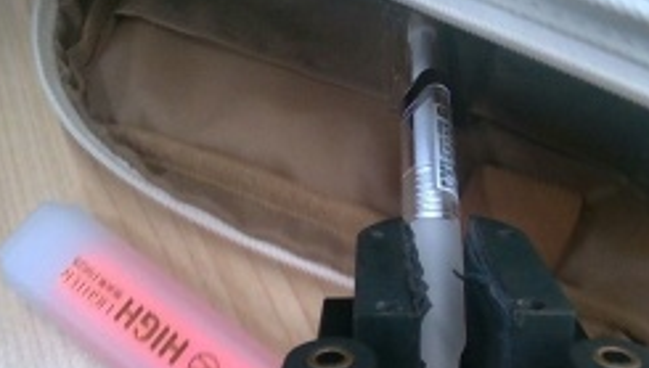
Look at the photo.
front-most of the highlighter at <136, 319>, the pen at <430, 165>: the pen
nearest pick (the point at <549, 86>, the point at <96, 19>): the point at <549, 86>
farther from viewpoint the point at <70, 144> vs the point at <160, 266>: the point at <70, 144>
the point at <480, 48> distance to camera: 150 millimeters
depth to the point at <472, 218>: 96 millimeters
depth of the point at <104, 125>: 162 millimeters
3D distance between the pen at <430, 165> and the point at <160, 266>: 85 millimeters
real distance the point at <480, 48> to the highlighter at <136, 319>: 107 millimeters
